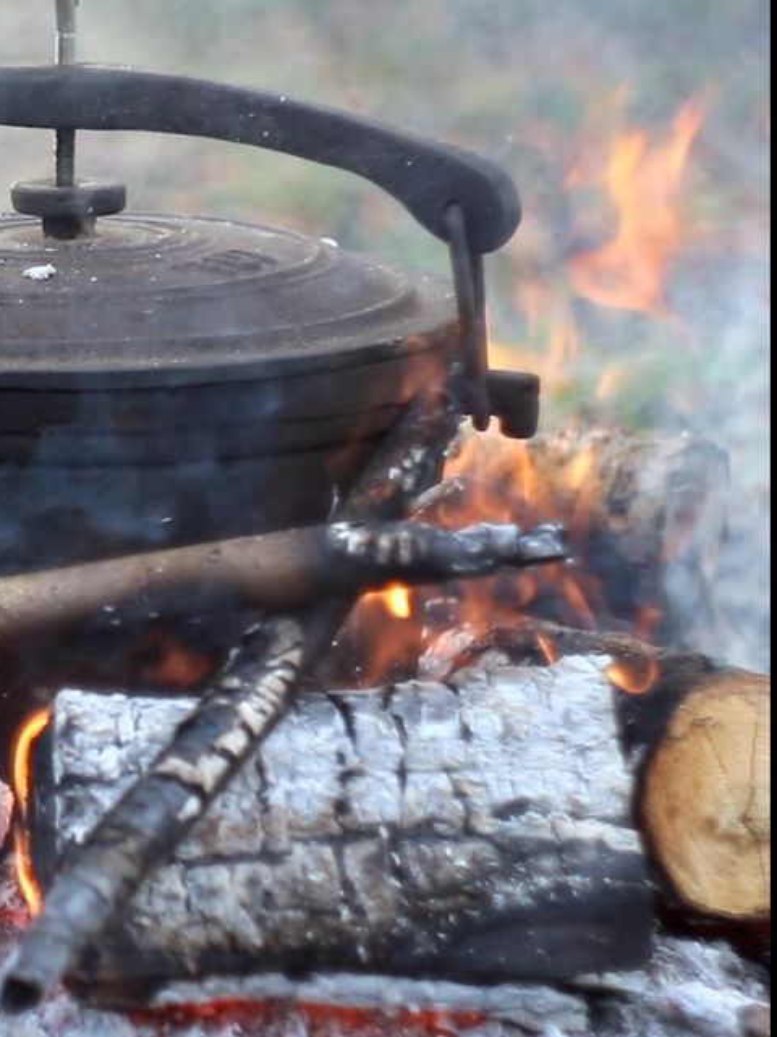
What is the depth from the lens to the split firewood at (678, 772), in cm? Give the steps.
Opposite edges: (538, 622), (762, 924)
Real size across the line of sight: about 11.7 cm
Size in pixels = sqrt((762 - 538)^2 + (924 - 622)^2) = 376 px
Focal length: about 7050 px
Distance from the camera = focal length * real size / size in pixels = 7050 * 11.7 / 376 = 219.4 cm
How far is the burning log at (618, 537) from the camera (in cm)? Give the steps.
Opposite edges: (431, 515), (729, 513)
Real size across the line of sight: about 10.0 cm
Size in pixels = sqrt((729 - 431)^2 + (515 - 513)^2) = 298 px
Distance from the camera = focal length * real size / size in pixels = 7050 * 10.0 / 298 = 236.6 cm
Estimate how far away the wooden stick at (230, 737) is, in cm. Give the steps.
Opposite edges: (459, 414), (5, 1009)
Real size across the line of sight: about 22.7 cm
Size in pixels = sqrt((459 - 5)^2 + (1009 - 414)^2) = 748 px
Distance from the camera = focal length * real size / size in pixels = 7050 * 22.7 / 748 = 214.0 cm
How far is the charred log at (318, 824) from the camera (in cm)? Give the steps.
Opposite edges: (33, 859), (637, 820)
Real size across the line of sight: about 18.6 cm
Size in pixels = sqrt((637 - 33)^2 + (859 - 820)^2) = 605 px
Distance from the camera = focal length * real size / size in pixels = 7050 * 18.6 / 605 = 216.7 cm
